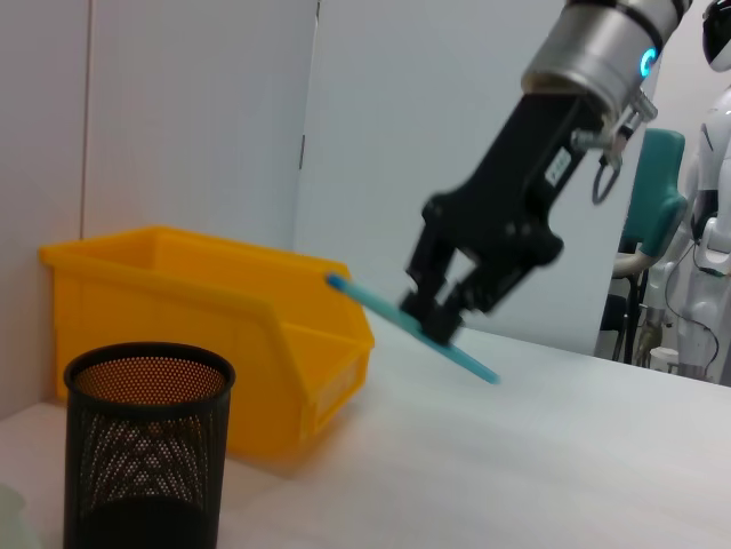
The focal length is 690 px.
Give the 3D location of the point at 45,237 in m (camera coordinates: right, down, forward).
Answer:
(-0.224, -0.029, 0.502)

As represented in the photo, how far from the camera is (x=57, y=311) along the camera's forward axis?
0.512 meters

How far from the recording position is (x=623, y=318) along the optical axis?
7.257 ft

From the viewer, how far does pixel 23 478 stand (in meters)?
0.430

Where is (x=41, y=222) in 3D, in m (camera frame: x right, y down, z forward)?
(-0.224, -0.039, 0.498)

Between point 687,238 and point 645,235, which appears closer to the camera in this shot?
point 645,235

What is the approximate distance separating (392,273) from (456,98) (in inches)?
8.95

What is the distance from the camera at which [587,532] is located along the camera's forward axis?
17.95 inches

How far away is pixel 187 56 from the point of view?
0.620 metres

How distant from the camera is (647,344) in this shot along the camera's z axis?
2.287m

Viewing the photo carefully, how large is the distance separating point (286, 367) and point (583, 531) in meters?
0.220

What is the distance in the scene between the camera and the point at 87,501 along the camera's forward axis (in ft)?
1.099

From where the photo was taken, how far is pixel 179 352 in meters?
0.393

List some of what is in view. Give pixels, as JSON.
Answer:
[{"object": "scissors", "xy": [414, 327]}]

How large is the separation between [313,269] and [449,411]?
17.5 centimetres

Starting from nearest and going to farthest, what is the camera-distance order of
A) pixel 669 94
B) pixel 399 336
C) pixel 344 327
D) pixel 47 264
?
pixel 47 264 < pixel 344 327 < pixel 399 336 < pixel 669 94

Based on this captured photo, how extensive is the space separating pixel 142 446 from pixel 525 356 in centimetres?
53.9

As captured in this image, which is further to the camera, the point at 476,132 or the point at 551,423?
the point at 476,132
